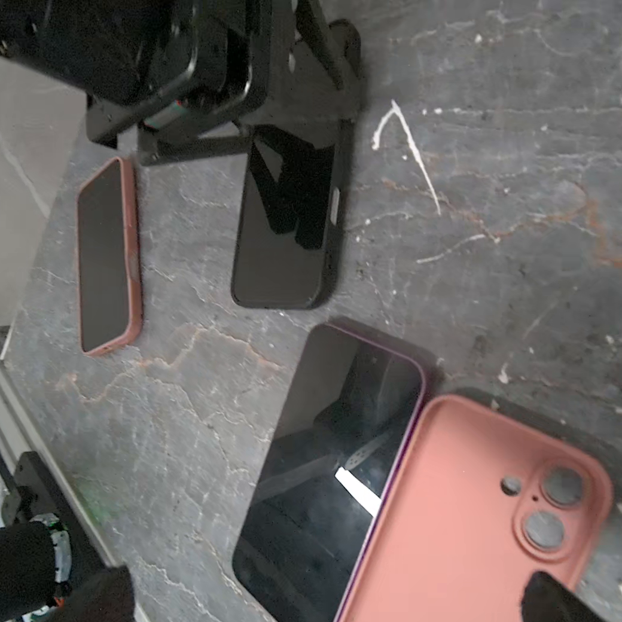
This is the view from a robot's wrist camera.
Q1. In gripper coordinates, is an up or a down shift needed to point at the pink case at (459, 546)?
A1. down

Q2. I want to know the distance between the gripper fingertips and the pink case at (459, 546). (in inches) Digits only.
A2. 4.0

